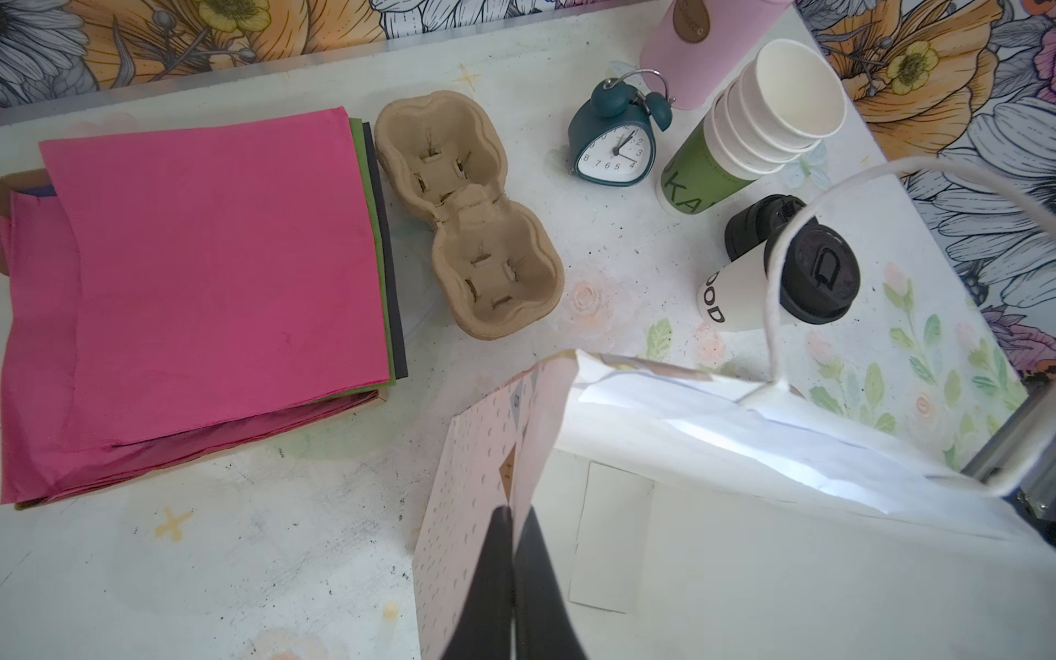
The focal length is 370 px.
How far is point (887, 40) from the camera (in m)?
0.580
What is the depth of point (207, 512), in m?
0.278
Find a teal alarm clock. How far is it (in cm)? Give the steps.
Location: (610, 129)
Edge pixels: (580, 107), (654, 139)
Size in pixels = sqrt((654 - 580)**2 + (139 - 107)**2) = 81 px
True size ~ 8.0 cm
Distance from the camera = focal length * true size / size in pixels = 370 * 8.0 / 81 = 36.5 cm
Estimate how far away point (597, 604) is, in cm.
30.4
